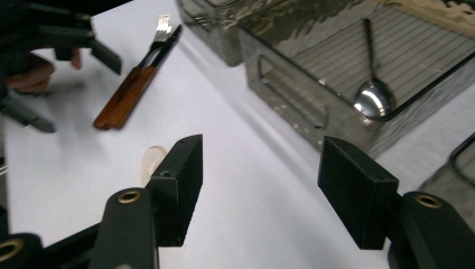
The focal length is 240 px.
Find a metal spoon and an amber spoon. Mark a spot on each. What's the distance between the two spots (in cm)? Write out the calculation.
Metal spoon: at (372, 95), depth ≈ 23.5 cm
Amber spoon: at (151, 160), depth ≈ 23.6 cm
Difference in the image plane ≈ 22.3 cm
Depth difference = 23.6 - 23.5 = 0.1 cm
Distance = √(difference in the image plane² + depth difference²) = √(22.3² + 0.1²) = 22.3 cm
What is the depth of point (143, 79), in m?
0.30
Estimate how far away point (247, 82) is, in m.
0.27
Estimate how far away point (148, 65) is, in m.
0.32
